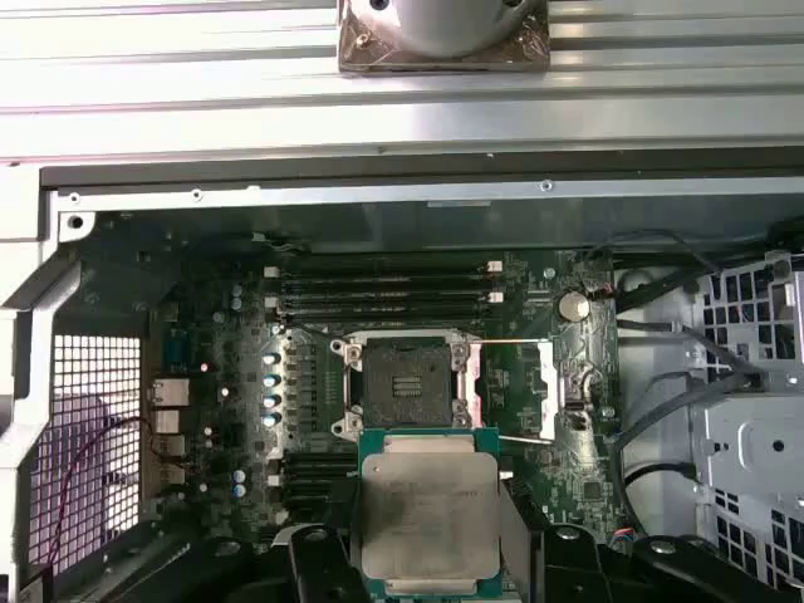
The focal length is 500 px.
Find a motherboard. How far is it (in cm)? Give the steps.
Location: (299, 351)
Edge pixels: (190, 400), (617, 391)
Size in the image = √((617 - 190)² + (400 - 391)²) = 427 px
Physical size ≈ 28.2 cm
Depth = focal length × physical size / size in the image = 500 × 28.2 / 427 = 33.0 cm
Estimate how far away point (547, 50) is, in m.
0.363
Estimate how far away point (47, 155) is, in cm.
36.6
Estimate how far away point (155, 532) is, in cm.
30.6
